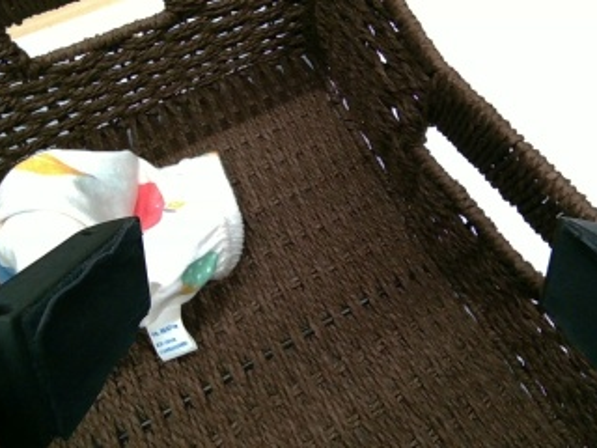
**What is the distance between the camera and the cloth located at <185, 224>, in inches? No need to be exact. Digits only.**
8

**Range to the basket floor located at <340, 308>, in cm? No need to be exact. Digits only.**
23

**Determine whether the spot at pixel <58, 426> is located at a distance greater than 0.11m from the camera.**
no

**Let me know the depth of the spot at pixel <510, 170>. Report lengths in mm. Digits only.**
139

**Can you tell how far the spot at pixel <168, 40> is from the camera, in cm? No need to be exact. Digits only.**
25

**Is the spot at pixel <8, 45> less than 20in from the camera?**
yes

